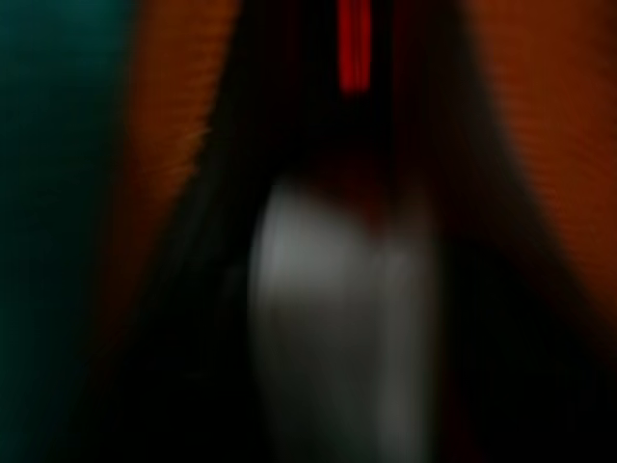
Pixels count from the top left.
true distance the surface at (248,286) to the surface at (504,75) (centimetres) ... 5.1
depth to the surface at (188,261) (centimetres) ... 5.9
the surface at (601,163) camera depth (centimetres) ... 5.3
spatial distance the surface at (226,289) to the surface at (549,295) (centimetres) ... 5.1
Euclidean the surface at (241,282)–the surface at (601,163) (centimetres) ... 5.7
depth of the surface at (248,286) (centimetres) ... 6.5
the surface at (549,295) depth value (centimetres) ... 5.8
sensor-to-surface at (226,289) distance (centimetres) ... 6.2
